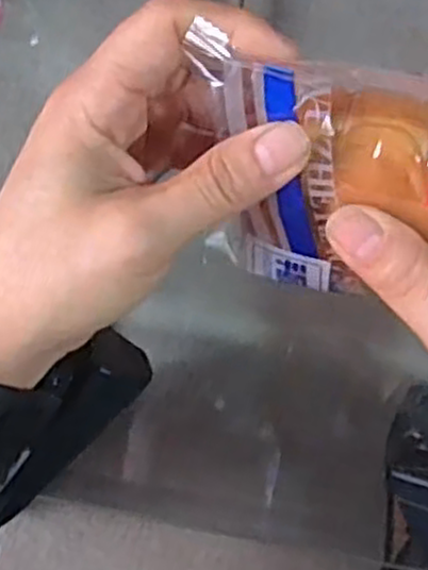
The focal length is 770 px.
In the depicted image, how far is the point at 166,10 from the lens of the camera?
0.220m

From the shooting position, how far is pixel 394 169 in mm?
235

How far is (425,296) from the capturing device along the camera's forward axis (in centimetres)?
22.9

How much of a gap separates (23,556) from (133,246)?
0.671 m

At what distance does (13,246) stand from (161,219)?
0.146 ft

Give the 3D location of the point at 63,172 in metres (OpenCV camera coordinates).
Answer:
(-0.044, -0.033, 0.222)

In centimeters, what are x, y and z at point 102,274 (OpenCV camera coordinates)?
(-3.2, -0.4, 22.0)

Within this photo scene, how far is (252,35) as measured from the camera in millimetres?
227

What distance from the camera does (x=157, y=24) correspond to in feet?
0.723

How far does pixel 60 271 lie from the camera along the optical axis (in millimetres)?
221

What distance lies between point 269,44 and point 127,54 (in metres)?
0.044

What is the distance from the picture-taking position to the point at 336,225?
23.1 centimetres

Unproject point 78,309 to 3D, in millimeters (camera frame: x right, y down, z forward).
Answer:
(-40, 6, 227)

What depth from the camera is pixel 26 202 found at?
0.225 metres

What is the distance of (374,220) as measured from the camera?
9.04 inches
